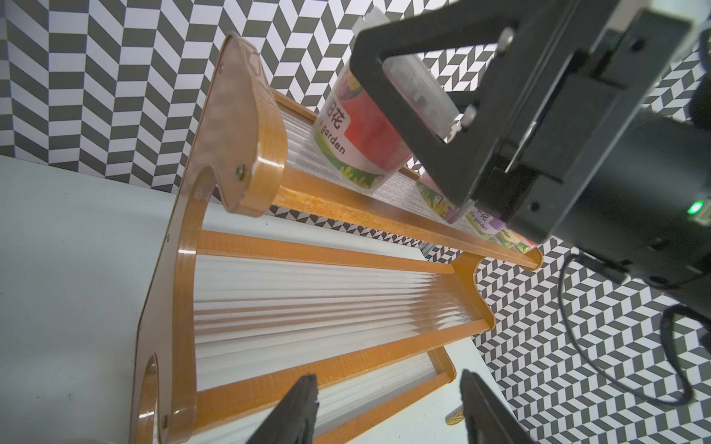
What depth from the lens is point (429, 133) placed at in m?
0.10

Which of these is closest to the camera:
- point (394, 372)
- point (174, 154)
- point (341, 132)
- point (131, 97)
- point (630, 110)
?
point (630, 110)

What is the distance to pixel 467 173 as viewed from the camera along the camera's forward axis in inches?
3.64

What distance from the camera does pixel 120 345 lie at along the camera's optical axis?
10.34 inches

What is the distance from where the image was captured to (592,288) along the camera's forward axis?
59.0 cm

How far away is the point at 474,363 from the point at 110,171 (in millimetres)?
820

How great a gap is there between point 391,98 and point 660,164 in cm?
10.3

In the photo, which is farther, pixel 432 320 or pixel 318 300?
pixel 432 320

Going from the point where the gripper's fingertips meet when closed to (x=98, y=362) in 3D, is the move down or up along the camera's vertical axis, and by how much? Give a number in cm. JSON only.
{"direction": "down", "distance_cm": 6.5}

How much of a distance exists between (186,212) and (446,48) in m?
0.16

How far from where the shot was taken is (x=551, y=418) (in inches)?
24.52

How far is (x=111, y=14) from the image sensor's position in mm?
272

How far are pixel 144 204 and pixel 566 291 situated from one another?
2.893 ft

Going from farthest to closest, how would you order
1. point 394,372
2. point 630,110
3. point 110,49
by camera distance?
point 394,372
point 110,49
point 630,110

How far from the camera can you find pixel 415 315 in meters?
0.36

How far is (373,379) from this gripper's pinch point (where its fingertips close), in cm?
37.6

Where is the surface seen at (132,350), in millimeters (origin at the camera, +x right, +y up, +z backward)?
(-259, -114, -265)

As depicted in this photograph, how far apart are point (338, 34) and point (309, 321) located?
0.38 meters

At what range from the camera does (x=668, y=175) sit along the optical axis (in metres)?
0.09

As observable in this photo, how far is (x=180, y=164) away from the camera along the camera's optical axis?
1.333ft

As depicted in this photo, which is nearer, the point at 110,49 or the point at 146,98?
the point at 110,49

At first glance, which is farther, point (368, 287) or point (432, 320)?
point (432, 320)

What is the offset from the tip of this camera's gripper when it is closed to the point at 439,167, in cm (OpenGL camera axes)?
(2.6, 7.6, -0.4)

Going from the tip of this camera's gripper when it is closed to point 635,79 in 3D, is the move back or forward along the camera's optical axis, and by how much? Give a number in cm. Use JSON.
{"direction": "back", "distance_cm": 2.2}

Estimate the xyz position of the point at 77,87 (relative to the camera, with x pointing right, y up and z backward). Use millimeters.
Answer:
(-355, 167, -299)

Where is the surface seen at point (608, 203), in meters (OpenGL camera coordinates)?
(0.093, 0.013, -0.099)

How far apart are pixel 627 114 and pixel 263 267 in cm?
25.8
